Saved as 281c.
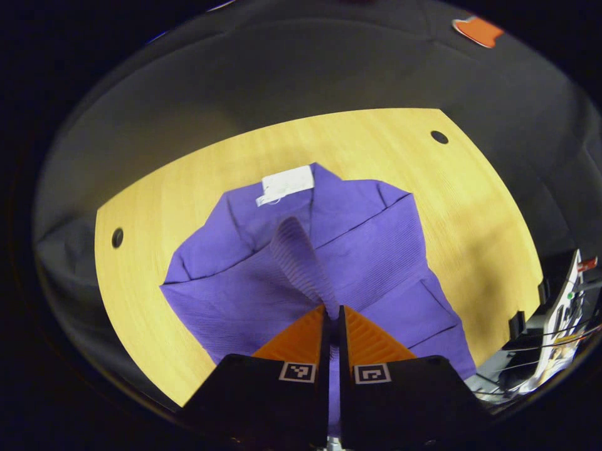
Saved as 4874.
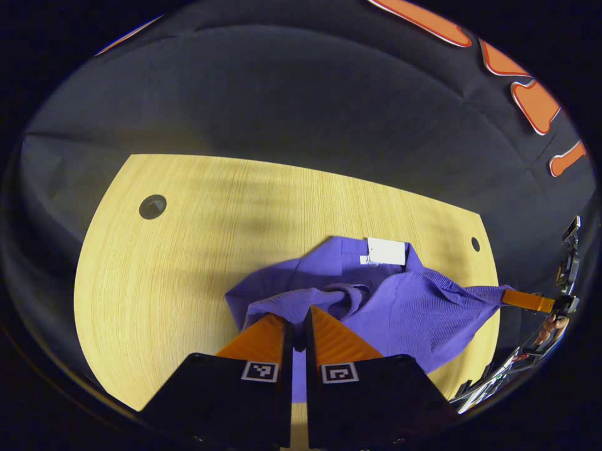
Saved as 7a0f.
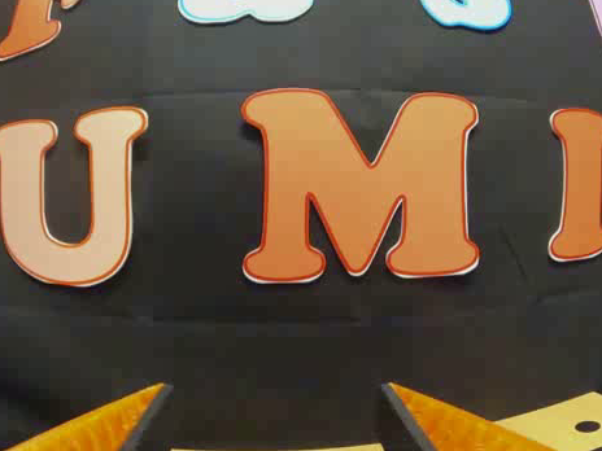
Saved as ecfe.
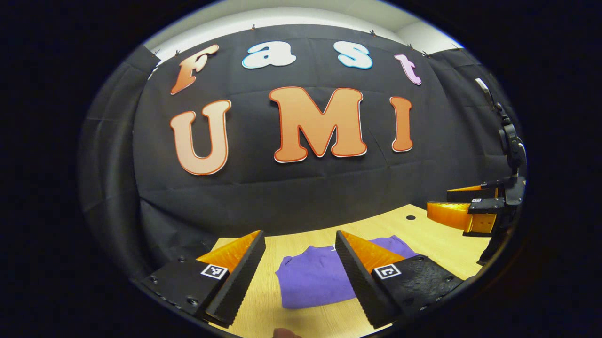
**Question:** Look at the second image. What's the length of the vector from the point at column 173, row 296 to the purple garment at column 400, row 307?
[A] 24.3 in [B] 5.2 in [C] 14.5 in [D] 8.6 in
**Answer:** [C]

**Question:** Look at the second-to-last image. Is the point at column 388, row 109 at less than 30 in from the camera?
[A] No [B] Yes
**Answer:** [B]

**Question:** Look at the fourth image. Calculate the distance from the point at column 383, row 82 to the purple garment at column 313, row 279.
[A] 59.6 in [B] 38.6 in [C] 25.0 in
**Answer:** [B]

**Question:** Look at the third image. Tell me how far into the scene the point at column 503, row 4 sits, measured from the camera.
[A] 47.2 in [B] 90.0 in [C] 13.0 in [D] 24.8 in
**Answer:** [D]

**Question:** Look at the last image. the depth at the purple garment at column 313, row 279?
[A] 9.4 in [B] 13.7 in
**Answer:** [B]

